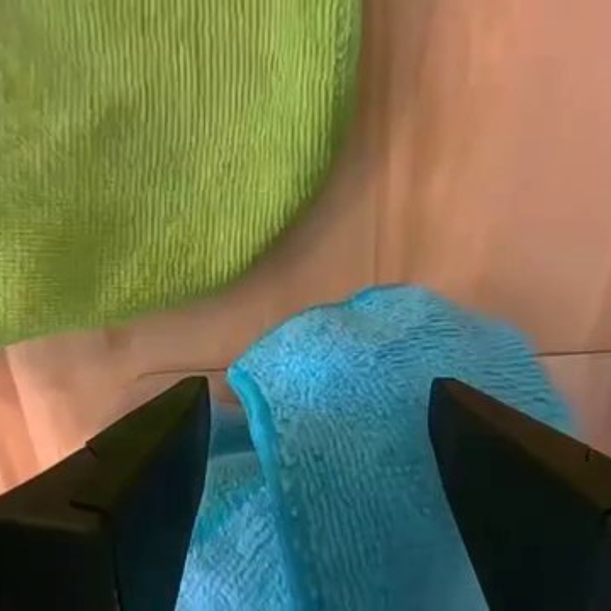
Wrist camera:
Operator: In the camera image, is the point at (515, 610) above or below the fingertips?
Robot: below
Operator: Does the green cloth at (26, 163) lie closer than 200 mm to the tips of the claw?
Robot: yes
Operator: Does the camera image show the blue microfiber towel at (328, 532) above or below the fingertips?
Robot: below
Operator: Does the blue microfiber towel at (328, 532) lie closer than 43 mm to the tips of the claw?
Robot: yes
